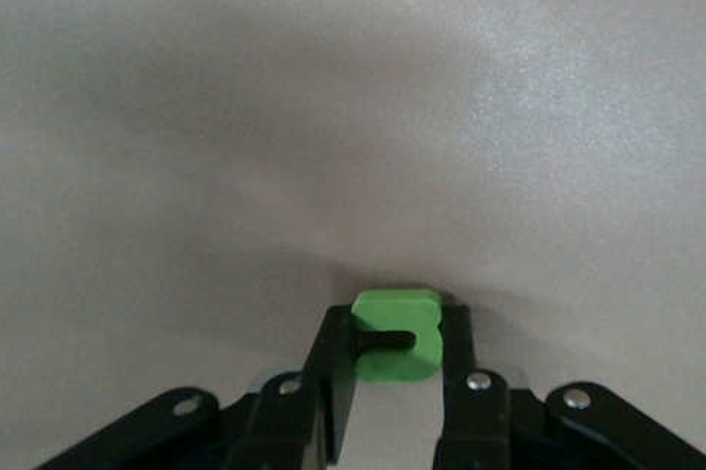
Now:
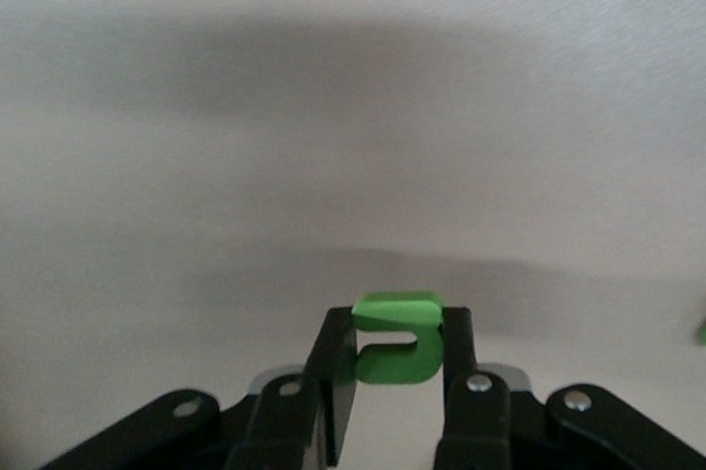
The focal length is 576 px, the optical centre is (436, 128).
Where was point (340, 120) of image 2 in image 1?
[153, 153]
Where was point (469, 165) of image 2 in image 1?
[293, 248]
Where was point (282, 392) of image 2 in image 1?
on the gripper
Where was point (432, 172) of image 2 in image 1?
[246, 245]
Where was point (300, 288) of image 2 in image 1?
[41, 343]
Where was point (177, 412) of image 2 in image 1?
on the gripper
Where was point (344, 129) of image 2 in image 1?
[155, 165]
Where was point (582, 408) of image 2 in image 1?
on the gripper
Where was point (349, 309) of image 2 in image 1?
on the gripper
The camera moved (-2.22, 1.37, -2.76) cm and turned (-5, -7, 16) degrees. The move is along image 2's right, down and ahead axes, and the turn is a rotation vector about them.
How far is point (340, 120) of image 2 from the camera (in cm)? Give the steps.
Same point in image 1: (153, 153)
Lens distortion: small
With the camera's turn undone = (153, 153) rotated by (5, 7, -16) degrees = (246, 167)
Parallax in x = 246 − 340 = -94 px
Pixels from centre = 246 − 436 = -190 px
Depth = (focal length × move right − pixels from centre × move ahead) ÷ parallax = (576 × (-2.22) − (-190) × (-2.76)) ÷ (-94) = (-1278.72 − 524.4) ÷ (-94) = -1803.12 ÷ (-94) = 19.2 cm
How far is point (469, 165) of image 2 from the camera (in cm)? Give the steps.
Same point in image 1: (293, 248)
Lens distortion: small
With the camera's turn undone = (293, 248) rotated by (5, 7, -16) degrees = (397, 219)
Parallax in x = 397 − 469 = -72 px
Pixels from centre = 397 − 436 = -39 px
Depth = (focal length × move right − pixels from centre × move ahead) ÷ parallax = (576 × (-2.22) − (-39) × (-2.76)) ÷ (-72) = (-1278.72 − 107.64) ÷ (-72) = -1386.36 ÷ (-72) = 19.3 cm
